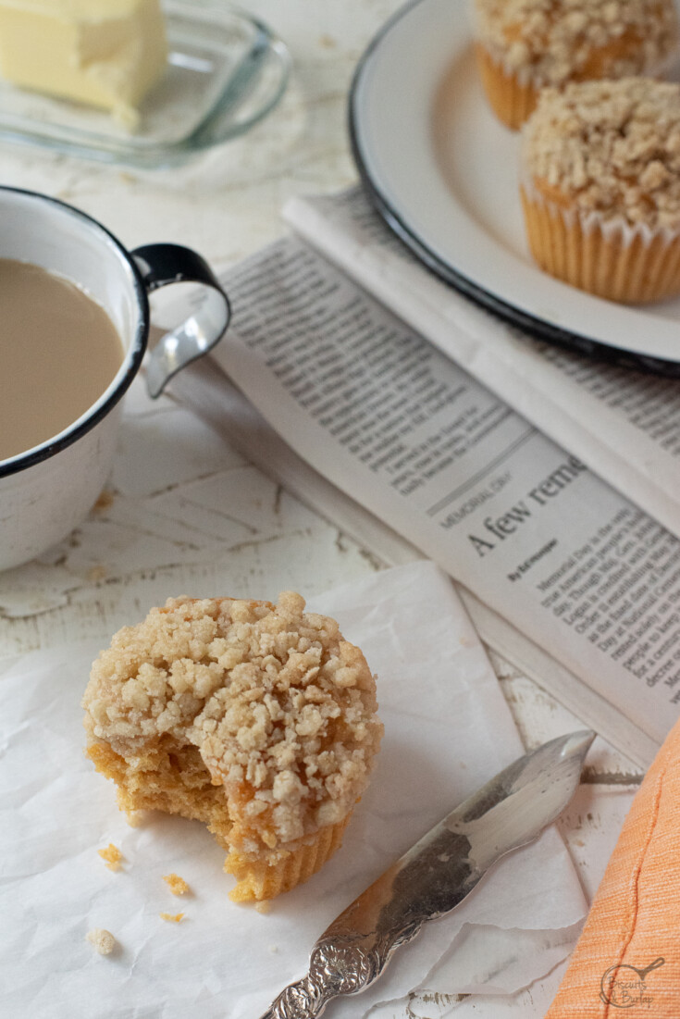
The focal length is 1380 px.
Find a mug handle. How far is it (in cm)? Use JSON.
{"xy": [196, 324], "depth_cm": 39.7}
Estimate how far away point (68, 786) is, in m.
0.340
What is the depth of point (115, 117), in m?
0.503
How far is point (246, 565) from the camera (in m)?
0.394
